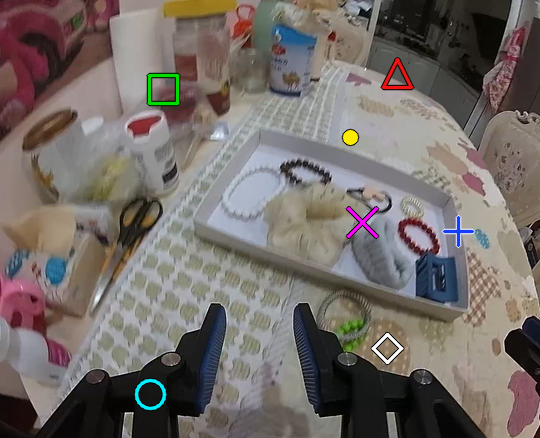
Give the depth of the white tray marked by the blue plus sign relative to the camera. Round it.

30 centimeters

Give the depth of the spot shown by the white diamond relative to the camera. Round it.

22 centimeters

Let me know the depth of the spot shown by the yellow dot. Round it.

47 centimeters

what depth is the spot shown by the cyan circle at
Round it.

5 centimeters

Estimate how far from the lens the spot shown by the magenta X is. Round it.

32 centimeters

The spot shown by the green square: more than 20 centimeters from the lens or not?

yes

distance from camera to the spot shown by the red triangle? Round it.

264 centimeters

